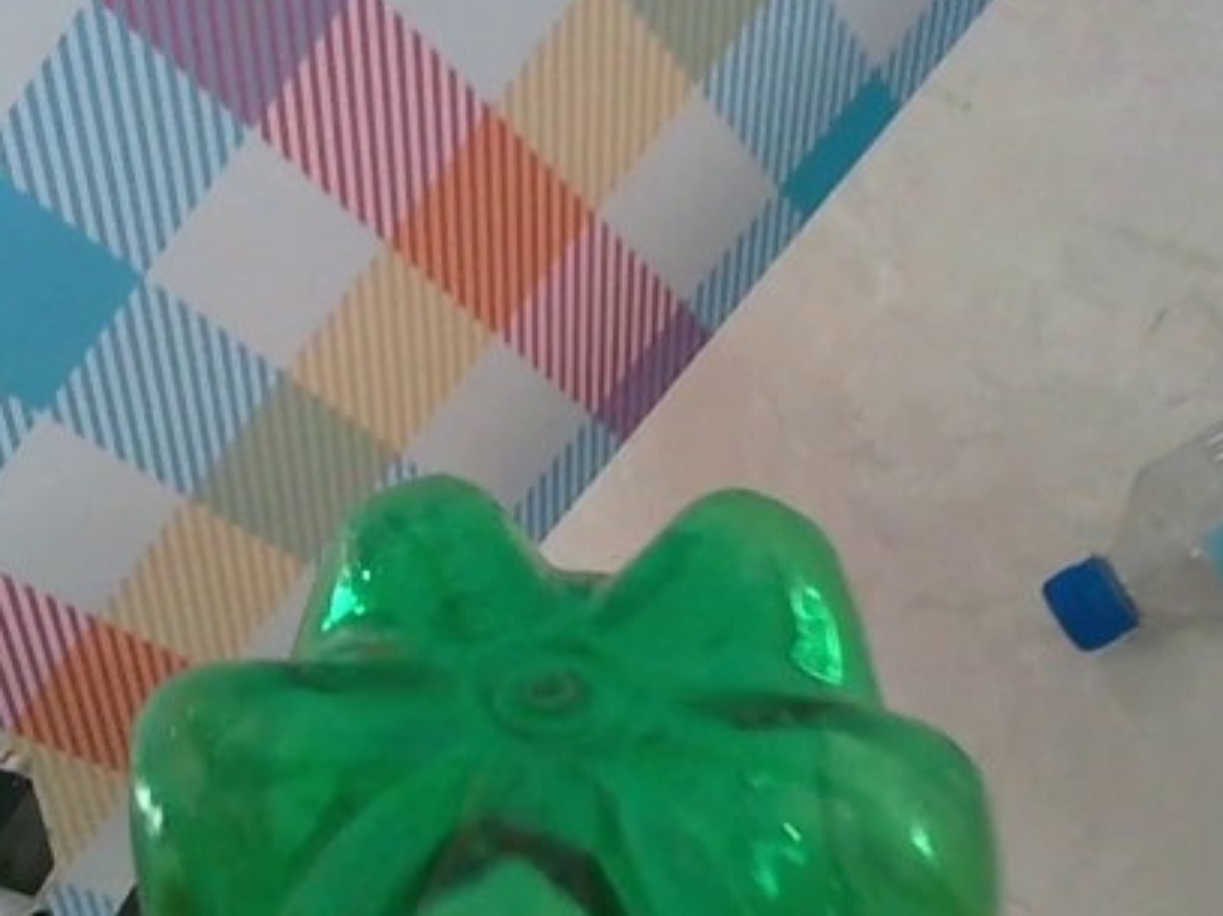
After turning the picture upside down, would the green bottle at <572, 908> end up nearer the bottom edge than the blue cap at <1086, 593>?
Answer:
no
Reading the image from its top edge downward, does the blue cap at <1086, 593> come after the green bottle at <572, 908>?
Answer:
no
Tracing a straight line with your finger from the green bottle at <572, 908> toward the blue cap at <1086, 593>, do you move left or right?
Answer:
right
